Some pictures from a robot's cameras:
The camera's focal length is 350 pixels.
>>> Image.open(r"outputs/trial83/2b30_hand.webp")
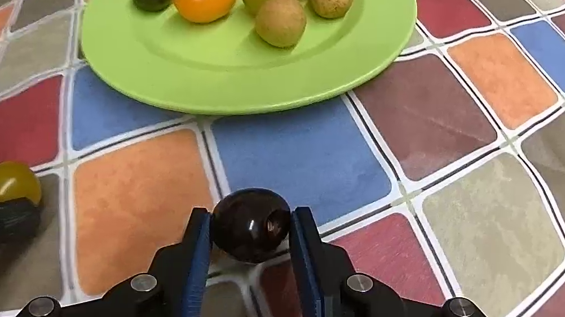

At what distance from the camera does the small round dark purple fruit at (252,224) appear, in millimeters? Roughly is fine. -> 112
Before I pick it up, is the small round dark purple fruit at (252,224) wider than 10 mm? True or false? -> True
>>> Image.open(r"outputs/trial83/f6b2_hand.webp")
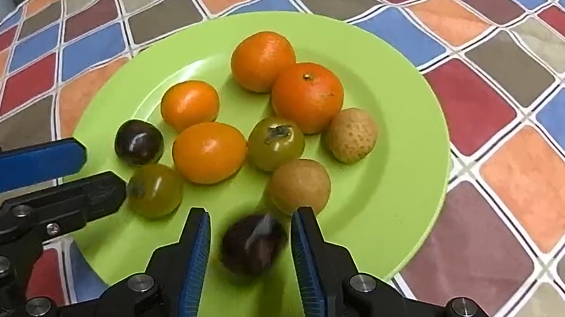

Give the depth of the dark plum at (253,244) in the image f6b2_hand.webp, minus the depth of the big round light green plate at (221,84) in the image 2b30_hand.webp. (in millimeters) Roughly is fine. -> -33
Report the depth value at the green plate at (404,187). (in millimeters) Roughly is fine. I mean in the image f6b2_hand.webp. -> 153
